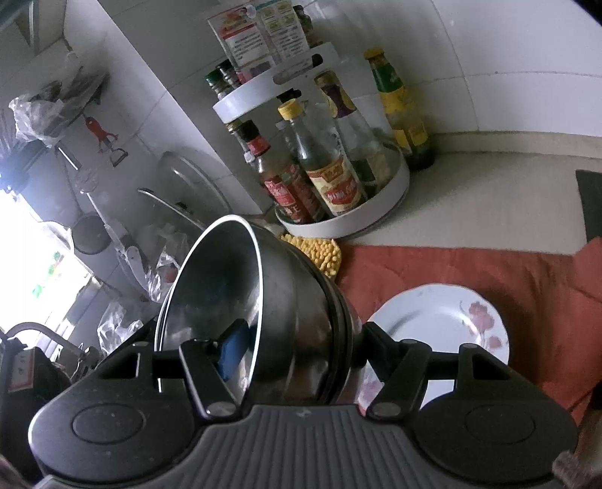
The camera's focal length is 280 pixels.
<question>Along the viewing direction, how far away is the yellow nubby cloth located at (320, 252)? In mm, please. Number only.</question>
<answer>494</answer>
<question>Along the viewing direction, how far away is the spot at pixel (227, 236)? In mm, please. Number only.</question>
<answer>148</answer>
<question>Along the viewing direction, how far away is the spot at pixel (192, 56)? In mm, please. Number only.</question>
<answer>461</answer>
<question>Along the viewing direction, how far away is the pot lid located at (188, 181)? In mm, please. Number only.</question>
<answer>600</answer>
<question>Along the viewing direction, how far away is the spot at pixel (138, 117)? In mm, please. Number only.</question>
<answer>604</answer>
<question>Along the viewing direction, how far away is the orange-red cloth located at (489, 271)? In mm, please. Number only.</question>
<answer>313</answer>
